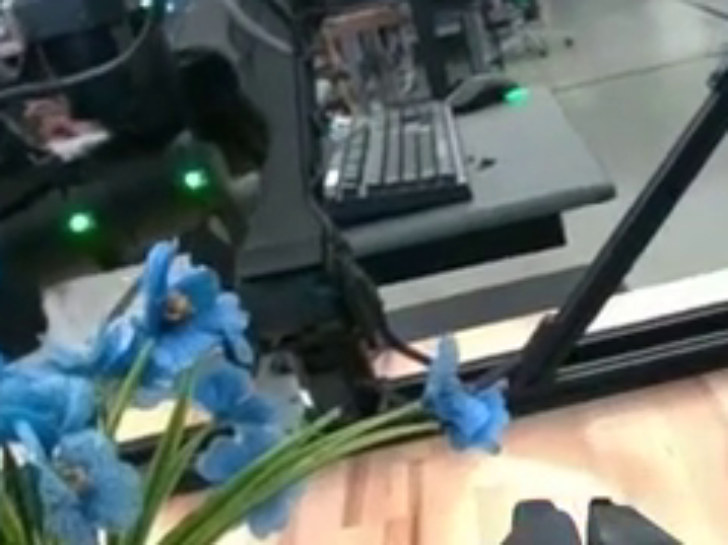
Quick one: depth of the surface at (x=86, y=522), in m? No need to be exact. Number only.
0.22
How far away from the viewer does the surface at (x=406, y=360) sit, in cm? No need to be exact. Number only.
77
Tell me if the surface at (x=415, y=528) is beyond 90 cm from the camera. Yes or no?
no
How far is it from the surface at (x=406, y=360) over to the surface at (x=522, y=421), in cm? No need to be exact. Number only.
12
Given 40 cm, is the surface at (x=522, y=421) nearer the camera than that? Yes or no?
no
